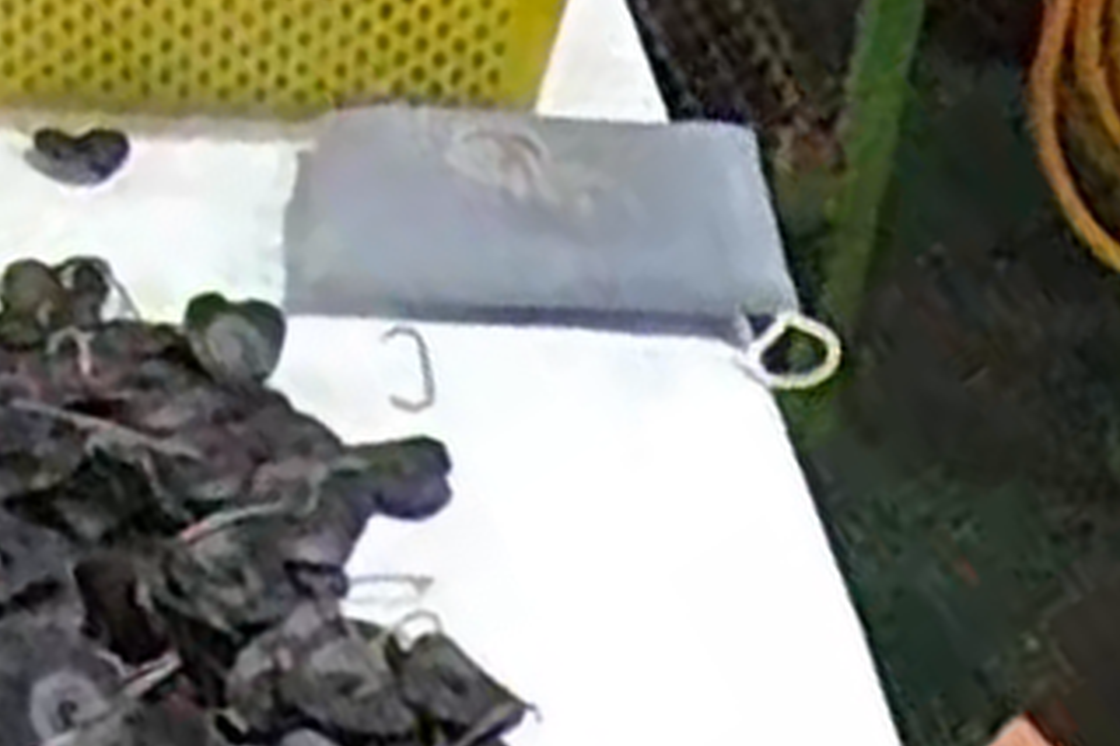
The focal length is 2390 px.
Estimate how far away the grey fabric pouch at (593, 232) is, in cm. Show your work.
Endpoints: (282, 252), (838, 340)
Actual span ≈ 19.8 cm
Span in pixels = sqrt((838 - 282)^2 + (340 - 252)^2) = 563 px
Depth = focal length * actual span / span in pixels = 2390 * 19.8 / 563 = 84.1 cm
